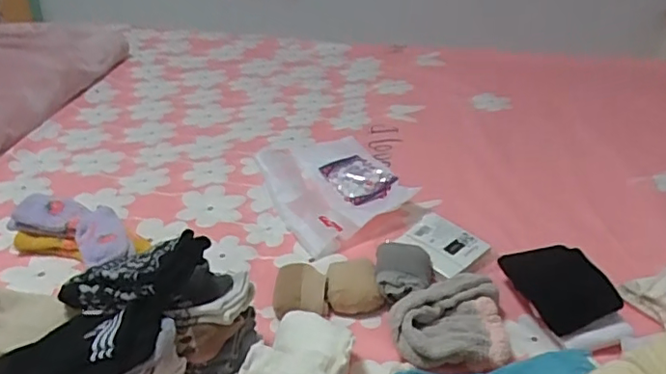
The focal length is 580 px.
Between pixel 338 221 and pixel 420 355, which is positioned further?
pixel 338 221

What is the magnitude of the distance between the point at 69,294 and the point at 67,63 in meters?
0.616

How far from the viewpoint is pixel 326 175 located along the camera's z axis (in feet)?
2.934

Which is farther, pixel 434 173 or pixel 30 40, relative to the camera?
pixel 30 40

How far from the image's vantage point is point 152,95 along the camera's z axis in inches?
42.55

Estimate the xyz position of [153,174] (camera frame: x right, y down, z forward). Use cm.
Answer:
(-27.4, -1.8, 88.0)

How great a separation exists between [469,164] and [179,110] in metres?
0.525

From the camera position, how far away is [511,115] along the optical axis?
1.138 meters

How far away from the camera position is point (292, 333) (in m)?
0.604

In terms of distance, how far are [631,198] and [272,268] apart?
56.1 centimetres

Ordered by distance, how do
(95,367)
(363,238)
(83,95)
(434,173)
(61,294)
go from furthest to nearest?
(83,95) > (434,173) > (363,238) > (61,294) > (95,367)

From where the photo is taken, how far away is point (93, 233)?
707 millimetres

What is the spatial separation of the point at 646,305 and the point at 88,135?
855 mm

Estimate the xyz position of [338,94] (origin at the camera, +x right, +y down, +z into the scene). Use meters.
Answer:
(0.010, -0.180, 1.121)

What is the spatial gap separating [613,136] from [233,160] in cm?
73.8

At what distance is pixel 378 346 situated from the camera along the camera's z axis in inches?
25.72

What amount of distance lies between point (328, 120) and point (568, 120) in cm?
46.6

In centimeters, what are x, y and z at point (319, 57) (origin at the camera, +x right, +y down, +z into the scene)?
(-3.0, -27.8, 123.2)

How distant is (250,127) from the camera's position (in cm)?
100.4

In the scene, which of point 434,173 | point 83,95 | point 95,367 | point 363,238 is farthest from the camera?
point 83,95

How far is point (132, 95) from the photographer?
3.522ft

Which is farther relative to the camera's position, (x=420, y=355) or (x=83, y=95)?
(x=83, y=95)

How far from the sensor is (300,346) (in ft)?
1.924
